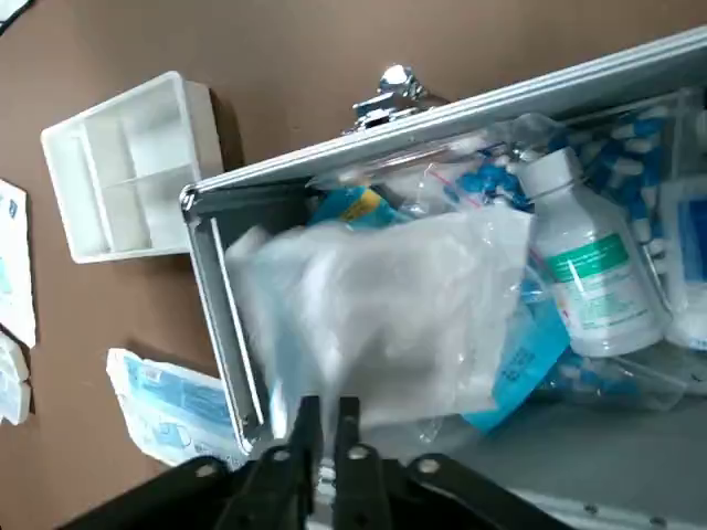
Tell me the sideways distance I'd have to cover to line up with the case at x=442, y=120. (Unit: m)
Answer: 0.04 m to the right.
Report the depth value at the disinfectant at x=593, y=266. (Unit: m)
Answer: 0.19 m.
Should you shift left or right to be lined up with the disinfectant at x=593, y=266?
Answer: Right.
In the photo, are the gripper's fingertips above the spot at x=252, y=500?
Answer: Yes.
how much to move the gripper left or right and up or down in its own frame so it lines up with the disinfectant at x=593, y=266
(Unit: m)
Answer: 0.12 m to the right; 0.05 m up.
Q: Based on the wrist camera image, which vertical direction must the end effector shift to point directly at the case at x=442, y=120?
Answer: Up.
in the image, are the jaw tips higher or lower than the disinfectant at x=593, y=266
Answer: Lower.
